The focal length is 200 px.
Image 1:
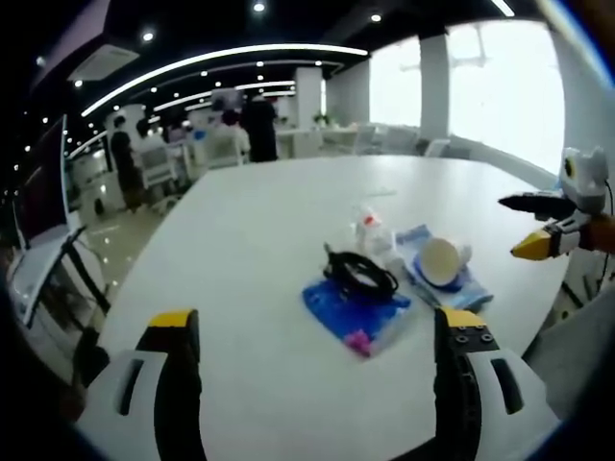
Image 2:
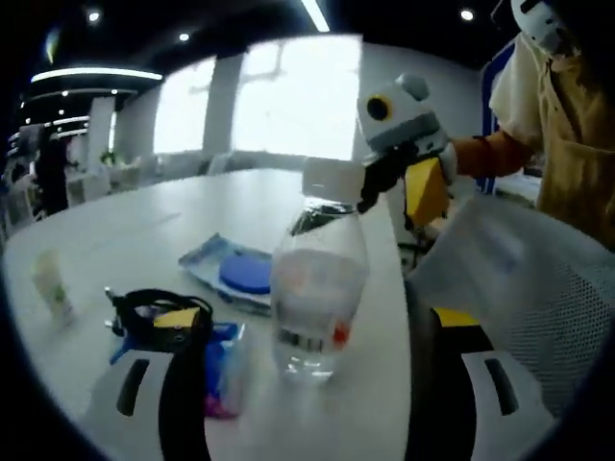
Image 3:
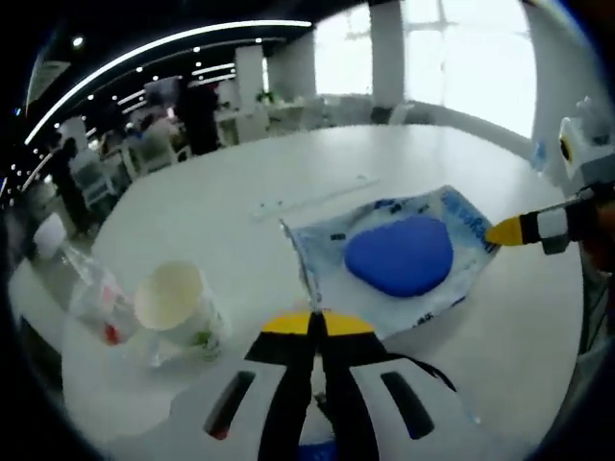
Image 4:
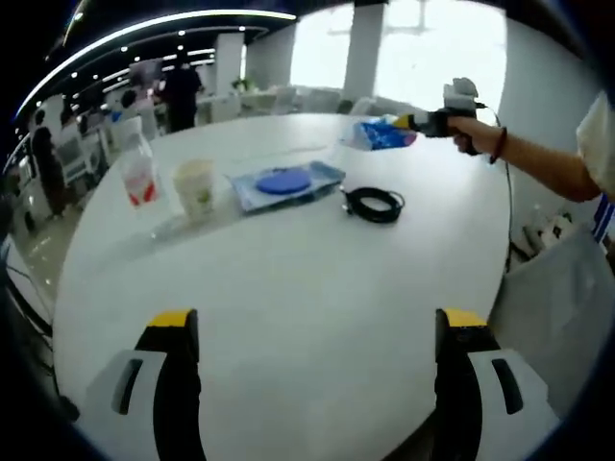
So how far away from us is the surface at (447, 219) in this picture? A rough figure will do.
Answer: 352 millimetres
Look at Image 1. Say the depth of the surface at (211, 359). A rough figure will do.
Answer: 183 millimetres
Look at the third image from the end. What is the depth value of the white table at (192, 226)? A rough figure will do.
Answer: 420 millimetres
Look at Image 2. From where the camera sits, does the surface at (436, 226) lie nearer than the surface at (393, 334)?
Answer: no
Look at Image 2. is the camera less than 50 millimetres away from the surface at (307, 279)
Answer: no
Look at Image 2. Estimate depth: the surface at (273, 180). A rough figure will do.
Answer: 1241 millimetres
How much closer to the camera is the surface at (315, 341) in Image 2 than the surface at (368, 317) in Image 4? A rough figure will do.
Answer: 87 millimetres
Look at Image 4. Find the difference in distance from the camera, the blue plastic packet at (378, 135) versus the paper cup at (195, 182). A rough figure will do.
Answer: 118 millimetres
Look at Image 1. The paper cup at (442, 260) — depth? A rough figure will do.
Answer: 250 millimetres
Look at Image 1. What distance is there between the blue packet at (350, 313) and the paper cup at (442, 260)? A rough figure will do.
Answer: 152 millimetres
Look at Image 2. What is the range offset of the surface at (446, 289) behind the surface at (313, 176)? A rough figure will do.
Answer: 120 millimetres
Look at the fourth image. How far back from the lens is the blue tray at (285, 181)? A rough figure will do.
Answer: 374 millimetres
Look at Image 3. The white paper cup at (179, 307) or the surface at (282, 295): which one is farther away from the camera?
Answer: the surface at (282, 295)
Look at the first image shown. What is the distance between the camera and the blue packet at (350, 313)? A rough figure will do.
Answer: 237 millimetres
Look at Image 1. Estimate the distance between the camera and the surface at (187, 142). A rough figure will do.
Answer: 2671 millimetres
